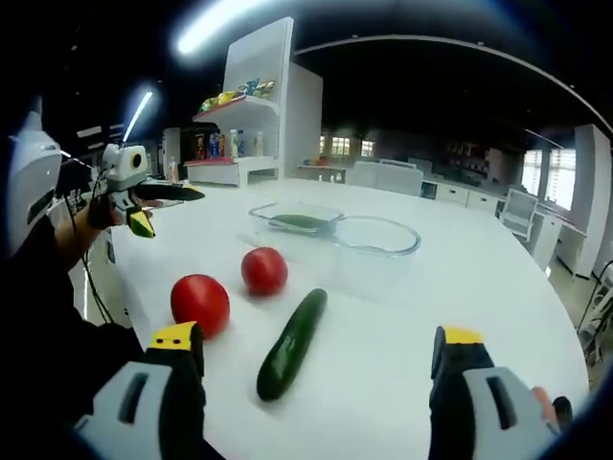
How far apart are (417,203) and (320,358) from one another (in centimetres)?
87.8

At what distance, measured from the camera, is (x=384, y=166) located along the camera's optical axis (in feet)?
3.781

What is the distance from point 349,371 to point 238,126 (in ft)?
5.276

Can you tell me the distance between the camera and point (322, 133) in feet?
12.798

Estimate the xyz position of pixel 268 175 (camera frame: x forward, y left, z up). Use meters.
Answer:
(1.467, 0.359, 0.418)

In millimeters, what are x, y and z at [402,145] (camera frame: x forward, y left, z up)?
(3303, -1622, 1607)

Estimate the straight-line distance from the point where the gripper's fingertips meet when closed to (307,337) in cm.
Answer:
7.7

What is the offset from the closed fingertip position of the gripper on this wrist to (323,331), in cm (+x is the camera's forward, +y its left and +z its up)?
(9.0, 0.3, -6.3)

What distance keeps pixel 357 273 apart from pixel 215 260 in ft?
0.877

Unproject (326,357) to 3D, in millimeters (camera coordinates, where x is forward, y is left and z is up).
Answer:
(182, -11, -133)

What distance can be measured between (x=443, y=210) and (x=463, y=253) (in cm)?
47.4

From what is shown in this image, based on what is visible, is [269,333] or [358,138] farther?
[358,138]

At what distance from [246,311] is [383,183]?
113.3 cm

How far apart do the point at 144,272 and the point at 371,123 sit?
13.261 ft

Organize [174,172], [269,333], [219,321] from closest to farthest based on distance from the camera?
1. [219,321]
2. [269,333]
3. [174,172]

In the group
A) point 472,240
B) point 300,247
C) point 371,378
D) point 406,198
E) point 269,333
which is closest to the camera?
point 371,378

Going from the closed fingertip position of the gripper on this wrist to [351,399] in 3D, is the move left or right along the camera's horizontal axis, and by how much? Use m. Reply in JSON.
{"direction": "right", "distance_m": 0.021}

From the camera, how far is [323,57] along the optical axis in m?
2.511

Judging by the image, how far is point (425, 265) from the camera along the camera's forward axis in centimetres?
35.6

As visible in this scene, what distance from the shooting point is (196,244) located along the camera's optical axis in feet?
1.338

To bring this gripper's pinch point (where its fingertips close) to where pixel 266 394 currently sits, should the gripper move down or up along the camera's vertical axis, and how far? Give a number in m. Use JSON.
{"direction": "down", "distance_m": 0.078}

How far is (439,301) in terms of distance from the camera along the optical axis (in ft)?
0.841

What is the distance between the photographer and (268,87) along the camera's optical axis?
1.080 meters

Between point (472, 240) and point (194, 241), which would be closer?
point (194, 241)

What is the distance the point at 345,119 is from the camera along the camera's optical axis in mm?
3569

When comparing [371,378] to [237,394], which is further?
[371,378]

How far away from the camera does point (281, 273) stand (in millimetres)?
268
